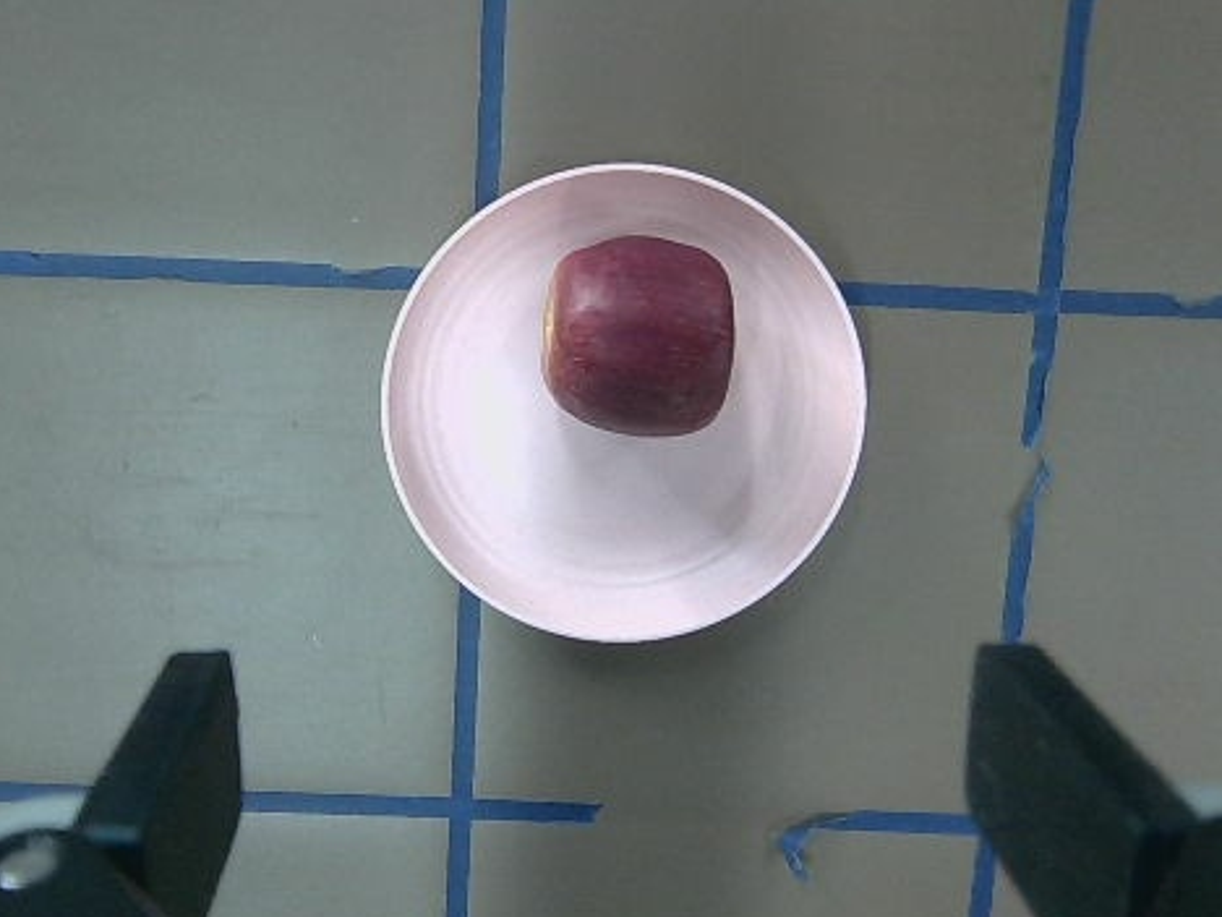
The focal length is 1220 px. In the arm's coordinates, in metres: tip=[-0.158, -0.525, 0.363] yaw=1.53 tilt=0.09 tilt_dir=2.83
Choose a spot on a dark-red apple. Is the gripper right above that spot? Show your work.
Dark-red apple: pixel (638, 317)
Where the gripper would land: (542, 384)
Gap right in the picture ≈ 0.033 m
Gap up in the picture ≈ 0.028 m
Picture right, in the arm's axes = (cos(yaw), sin(yaw)) = (cos(1.53), sin(1.53)) = (0.041, 0.999)
Picture up, in the arm's axes = (-sin(yaw), cos(yaw)) = (-0.999, 0.041)
Move = gap right × picture right + gap up × picture up = 0.033 × (0.041, 0.999) + 0.028 × (-0.999, 0.041) = (-0.027, 0.034) m
New position = tip + move = (-0.158, -0.525) + (-0.027, 0.034) = (-0.185, -0.491) m
Distance to move = √((-0.027)² + 0.034²) = 0.043 m
Lined up (within 0.02 m)? 0.043 ≥ 0.02, so no
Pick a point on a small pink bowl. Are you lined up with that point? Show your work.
Small pink bowl: pixel (599, 534)
Where the gripper would land: (542, 384)
Gap right in the picture ≈ 0.025 m
Gap up in the picture ≈ -0.070 m
Picture right, in the arm's axes = (cos(yaw), sin(yaw)) = (cos(1.53), sin(1.53)) = (0.041, 0.999)
Picture up, in the arm's axes = (-sin(yaw), cos(yaw)) = (-0.999, 0.041)
Move = gap right × picture right + gap up × picture up = 0.025 × (0.041, 0.999) + (-0.070) × (-0.999, 0.041) = (0.071, 0.022) m
New position = tip + move = (-0.158, -0.525) + (0.071, 0.022) = (-0.087, -0.503) m
Distance to move = √(0.071² + 0.022²) = 0.074 m
Lined up (within 0.02 m)? 0.074 ≥ 0.02, so no
